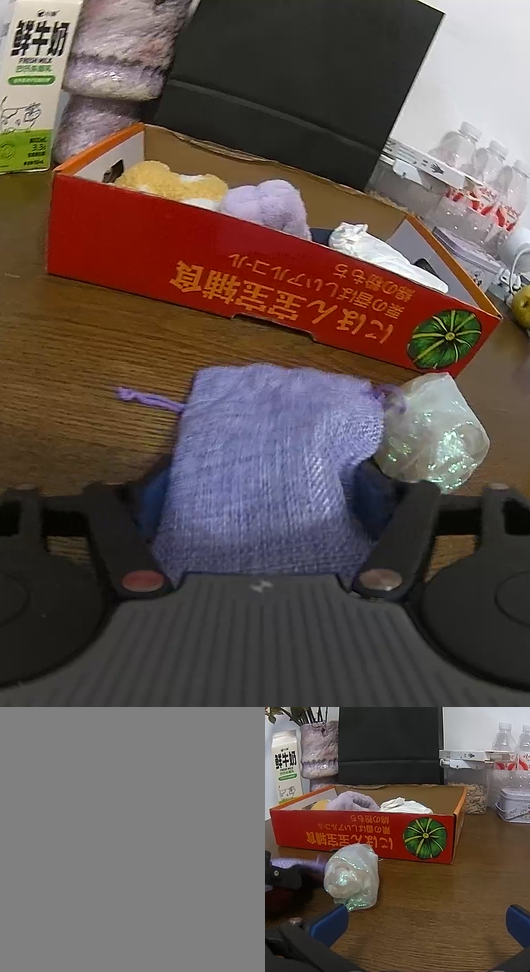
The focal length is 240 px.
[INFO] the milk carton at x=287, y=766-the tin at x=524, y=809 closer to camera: tin
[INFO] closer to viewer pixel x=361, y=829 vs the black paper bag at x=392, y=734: pixel x=361, y=829
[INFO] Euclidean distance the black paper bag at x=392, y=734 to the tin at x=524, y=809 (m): 0.337
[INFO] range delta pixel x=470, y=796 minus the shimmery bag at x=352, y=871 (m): 0.300
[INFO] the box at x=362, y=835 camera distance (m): 0.347
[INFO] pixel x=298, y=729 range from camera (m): 0.693
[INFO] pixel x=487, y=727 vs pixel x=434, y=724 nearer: pixel x=434, y=724
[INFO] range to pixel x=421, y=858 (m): 0.330
